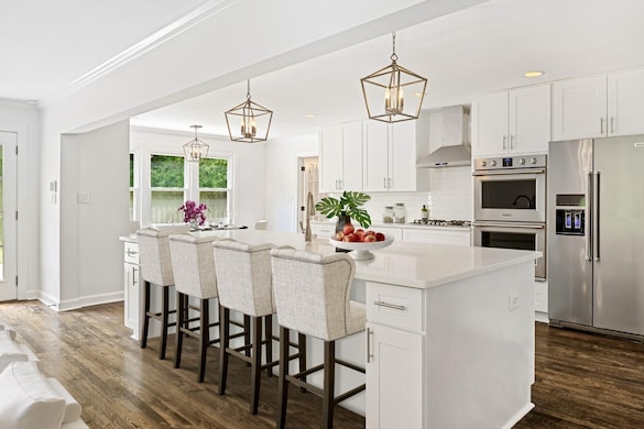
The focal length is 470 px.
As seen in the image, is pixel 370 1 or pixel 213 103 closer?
pixel 370 1

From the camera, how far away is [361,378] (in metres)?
2.67

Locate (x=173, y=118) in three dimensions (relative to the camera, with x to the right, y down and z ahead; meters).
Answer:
(-2.16, -1.40, 6.91)

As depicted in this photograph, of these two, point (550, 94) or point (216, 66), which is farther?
point (550, 94)

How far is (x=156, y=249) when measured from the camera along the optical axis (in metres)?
3.79

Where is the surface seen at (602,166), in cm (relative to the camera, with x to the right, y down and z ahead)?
(256, -44, 424)

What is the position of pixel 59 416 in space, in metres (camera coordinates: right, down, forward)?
(-0.71, 0.55, 1.28)

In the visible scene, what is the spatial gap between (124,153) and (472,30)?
4521 mm

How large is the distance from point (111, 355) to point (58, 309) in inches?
81.8

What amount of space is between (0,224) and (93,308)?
1572mm

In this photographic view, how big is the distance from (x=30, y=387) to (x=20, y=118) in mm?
5741

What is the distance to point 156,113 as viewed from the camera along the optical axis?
21.5ft

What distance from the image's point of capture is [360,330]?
2456 mm

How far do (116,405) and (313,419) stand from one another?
1.24 meters

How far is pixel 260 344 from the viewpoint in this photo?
2867 mm

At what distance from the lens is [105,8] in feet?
9.93

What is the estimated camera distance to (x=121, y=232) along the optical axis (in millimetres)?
5992

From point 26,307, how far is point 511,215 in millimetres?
5652

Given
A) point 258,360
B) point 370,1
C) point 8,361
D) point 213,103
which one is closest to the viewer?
point 8,361

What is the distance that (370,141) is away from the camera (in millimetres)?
6751

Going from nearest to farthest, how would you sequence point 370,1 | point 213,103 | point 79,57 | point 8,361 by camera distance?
point 8,361
point 370,1
point 79,57
point 213,103

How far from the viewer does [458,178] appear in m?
6.21

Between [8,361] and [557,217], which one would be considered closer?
[8,361]
